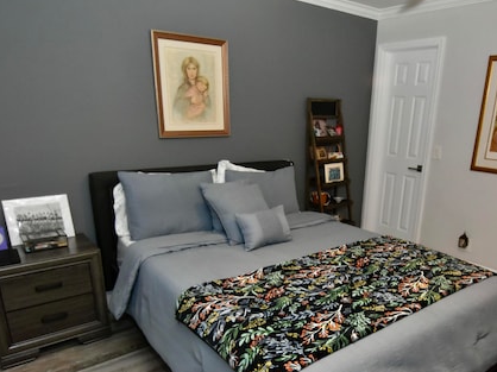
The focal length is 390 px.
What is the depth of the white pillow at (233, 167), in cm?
302.7
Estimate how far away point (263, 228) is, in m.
2.519
